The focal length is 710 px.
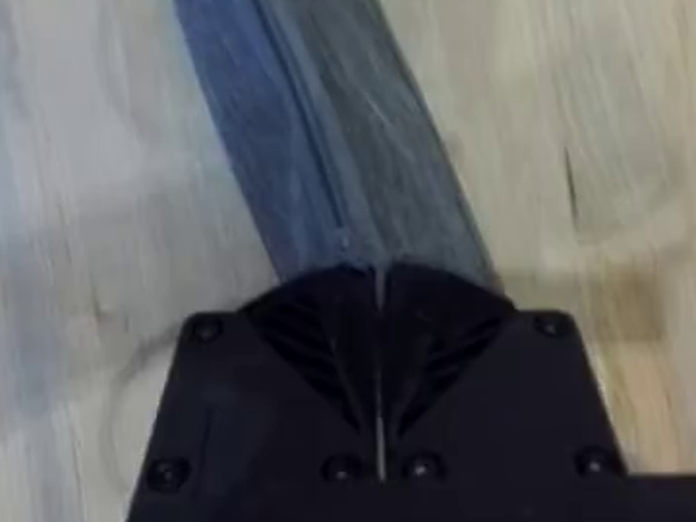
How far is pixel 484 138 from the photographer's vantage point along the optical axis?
11.84 inches

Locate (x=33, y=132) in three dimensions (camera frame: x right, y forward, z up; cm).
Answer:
(-13.6, 30.9, 5.6)

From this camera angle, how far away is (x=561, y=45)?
0.298m

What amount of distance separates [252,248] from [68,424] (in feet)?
0.359

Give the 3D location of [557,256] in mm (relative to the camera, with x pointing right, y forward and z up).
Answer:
(90, 302, 2)

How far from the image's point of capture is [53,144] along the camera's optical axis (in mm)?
309

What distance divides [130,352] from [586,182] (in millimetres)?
210

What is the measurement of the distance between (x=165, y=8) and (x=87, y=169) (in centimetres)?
7.7

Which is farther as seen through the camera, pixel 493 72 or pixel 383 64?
pixel 493 72

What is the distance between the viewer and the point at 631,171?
299 mm

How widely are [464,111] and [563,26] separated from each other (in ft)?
0.185

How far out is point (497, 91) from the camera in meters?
0.300

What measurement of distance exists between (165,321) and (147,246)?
0.110 ft

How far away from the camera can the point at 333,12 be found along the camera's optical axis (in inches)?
9.08

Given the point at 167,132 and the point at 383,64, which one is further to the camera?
the point at 167,132

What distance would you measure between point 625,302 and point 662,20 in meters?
0.123

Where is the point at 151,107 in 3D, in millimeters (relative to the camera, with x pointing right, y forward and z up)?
(-85, 306, 67)

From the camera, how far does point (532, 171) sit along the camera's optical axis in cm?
30.1

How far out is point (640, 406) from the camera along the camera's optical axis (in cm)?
30.3

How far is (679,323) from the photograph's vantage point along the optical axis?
301 mm
